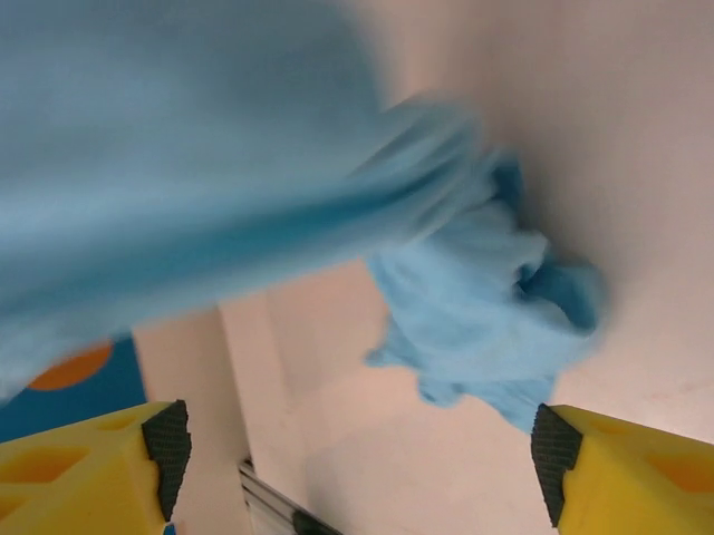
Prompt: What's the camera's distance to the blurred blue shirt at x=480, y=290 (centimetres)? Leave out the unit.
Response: 22.6

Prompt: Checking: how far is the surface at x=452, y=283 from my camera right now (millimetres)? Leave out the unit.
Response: 233

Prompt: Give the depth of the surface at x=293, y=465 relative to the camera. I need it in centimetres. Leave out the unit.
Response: 61.9

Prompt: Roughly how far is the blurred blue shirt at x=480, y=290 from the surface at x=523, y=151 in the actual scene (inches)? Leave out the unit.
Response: 4.0

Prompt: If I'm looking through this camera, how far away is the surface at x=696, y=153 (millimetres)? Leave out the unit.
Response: 201

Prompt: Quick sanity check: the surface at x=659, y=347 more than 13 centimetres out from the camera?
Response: Yes

